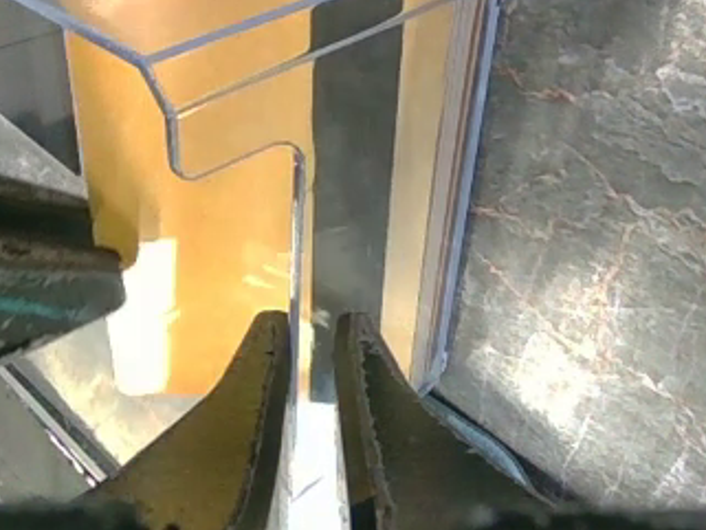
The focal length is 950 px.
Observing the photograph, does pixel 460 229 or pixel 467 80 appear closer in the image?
pixel 467 80

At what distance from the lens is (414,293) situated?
0.563 feet

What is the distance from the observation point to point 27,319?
146mm

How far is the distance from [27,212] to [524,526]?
125 mm

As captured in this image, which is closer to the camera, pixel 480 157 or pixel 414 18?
pixel 414 18

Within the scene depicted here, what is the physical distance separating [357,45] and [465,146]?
3.4 centimetres

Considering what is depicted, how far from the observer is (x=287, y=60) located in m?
0.121

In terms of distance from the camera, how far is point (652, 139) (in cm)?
13.4

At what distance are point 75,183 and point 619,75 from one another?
0.183 m

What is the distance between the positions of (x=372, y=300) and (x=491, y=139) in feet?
0.114

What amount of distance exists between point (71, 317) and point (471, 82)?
74 millimetres

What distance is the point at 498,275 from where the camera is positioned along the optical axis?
0.552 feet

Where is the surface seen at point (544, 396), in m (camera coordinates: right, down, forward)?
(0.034, 0.024, 0.174)

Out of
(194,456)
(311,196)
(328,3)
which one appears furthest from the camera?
(311,196)

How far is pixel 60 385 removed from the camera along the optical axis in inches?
14.52

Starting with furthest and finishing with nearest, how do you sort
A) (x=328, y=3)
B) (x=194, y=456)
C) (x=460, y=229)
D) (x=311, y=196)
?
(x=460, y=229) → (x=311, y=196) → (x=328, y=3) → (x=194, y=456)

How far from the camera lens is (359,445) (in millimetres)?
92

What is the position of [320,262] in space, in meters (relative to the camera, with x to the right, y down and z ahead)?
(-0.005, 0.000, 0.152)

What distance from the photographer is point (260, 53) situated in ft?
0.387

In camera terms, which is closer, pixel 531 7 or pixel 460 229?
pixel 531 7

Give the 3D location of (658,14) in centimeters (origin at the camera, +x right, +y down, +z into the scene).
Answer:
(4.0, -3.3, 12.5)

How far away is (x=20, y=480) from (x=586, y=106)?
389 millimetres

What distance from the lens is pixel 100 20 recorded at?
0.370 feet
